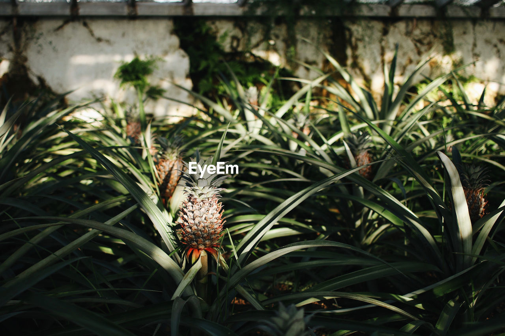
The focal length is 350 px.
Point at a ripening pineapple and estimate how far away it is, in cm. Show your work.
Location: (201, 213)
Opposite edges: (194, 262), (203, 161)
Apparent size = √((203 - 194)² + (262 - 161)²) = 101 px
Physical size ≈ 23.2 cm
Distance from the camera = focal length · physical size / apparent size = 350 · 23.2 / 101 = 80.4 cm
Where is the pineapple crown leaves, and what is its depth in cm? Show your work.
Location: (202, 182)
Opposite edges: (180, 175), (224, 188)
Apparent size = √((224 - 180)² + (188 - 175)²) = 46 px
Physical size ≈ 10.4 cm
Distance from the camera = focal length · physical size / apparent size = 350 · 10.4 / 46 = 79.1 cm
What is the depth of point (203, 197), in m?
0.791
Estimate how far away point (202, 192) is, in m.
0.787
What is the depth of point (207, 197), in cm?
79.4
